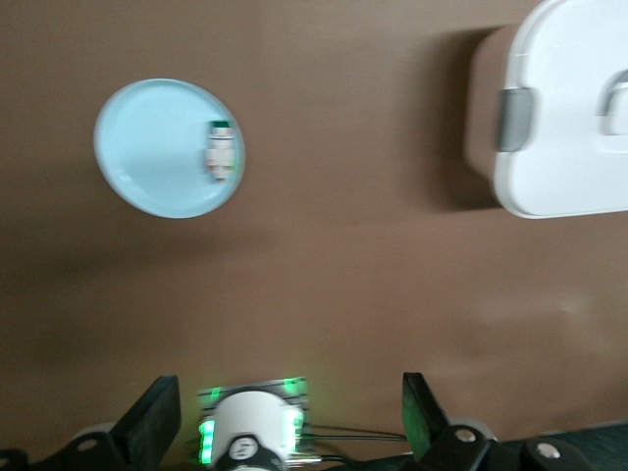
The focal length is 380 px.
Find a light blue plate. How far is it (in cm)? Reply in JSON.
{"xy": [151, 134], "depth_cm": 50.6}
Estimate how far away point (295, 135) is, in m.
0.531
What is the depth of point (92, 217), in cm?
54.5
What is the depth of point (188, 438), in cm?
74.3
